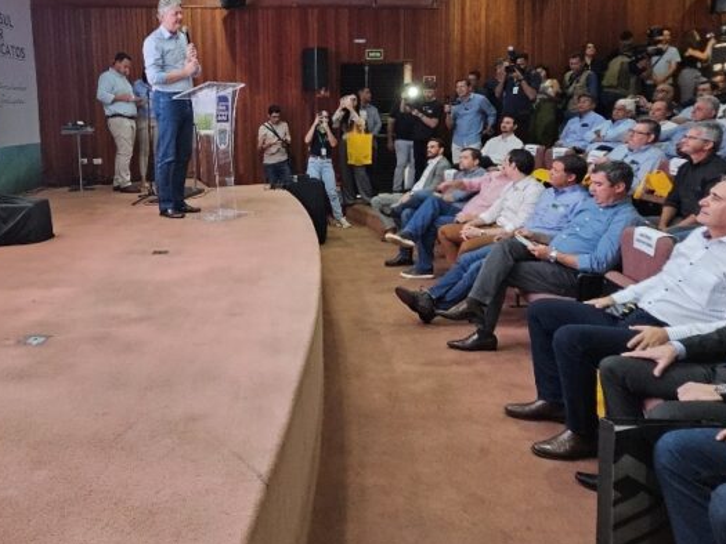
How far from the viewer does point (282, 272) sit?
2991 millimetres

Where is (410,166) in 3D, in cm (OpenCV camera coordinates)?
(55, -149, 790)

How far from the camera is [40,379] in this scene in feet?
5.60

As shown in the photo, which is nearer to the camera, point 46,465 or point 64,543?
point 64,543

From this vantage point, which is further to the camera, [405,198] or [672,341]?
[405,198]

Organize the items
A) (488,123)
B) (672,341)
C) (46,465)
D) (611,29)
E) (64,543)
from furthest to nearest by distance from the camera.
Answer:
(611,29) > (488,123) > (672,341) > (46,465) > (64,543)

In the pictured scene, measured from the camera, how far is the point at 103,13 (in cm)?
674

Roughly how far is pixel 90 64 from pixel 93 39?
347 mm

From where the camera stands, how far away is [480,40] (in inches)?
351

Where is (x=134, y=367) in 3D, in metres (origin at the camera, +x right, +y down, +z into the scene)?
(-0.77, 0.32, 1.84)

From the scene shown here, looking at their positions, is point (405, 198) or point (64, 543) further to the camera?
point (405, 198)

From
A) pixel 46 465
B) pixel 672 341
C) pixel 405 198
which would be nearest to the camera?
pixel 46 465

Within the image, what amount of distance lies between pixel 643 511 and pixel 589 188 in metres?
2.23

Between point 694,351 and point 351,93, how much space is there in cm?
679

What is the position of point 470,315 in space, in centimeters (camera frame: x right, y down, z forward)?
(59, 22, 382)

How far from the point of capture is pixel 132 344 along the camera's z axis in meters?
2.02

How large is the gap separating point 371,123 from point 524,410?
18.6ft

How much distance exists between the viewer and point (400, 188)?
790cm

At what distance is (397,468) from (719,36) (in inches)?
367

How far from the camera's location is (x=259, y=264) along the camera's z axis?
123 inches

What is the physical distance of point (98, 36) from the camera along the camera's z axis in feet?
22.3

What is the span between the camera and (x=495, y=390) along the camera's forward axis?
121 inches

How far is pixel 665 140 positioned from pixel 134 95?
553 centimetres
